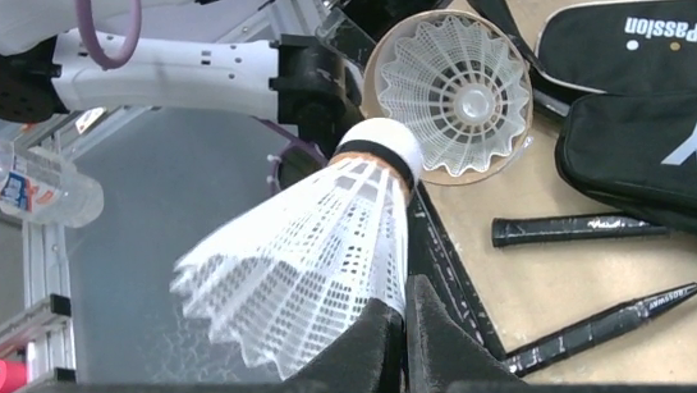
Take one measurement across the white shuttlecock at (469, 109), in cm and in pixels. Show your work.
Actual span ≈ 5.9 cm
Edges: (414, 30), (503, 156)
Apparent span = sqrt((503 - 414)^2 + (156 - 30)^2) = 154 px
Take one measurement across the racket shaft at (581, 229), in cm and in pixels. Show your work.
Actual span ≈ 14.6 cm
Edges: (492, 233), (660, 226)
Apparent span = sqrt((660 - 492)^2 + (233 - 226)^2) = 168 px
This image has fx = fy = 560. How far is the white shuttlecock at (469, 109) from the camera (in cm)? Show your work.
Depth = focal length * actual span / apparent span = 560 * 5.9 / 154 = 21.5 cm
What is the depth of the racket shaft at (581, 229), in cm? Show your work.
Depth = focal length * actual span / apparent span = 560 * 14.6 / 168 = 48.7 cm
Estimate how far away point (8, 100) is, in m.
0.477
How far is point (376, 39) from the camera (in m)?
0.364
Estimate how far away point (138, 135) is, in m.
0.829
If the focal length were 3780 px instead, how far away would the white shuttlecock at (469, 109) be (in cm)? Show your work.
Depth = focal length * actual span / apparent span = 3780 * 5.9 / 154 = 144.8 cm
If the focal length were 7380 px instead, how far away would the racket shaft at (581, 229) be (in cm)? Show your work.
Depth = focal length * actual span / apparent span = 7380 * 14.6 / 168 = 641.4 cm
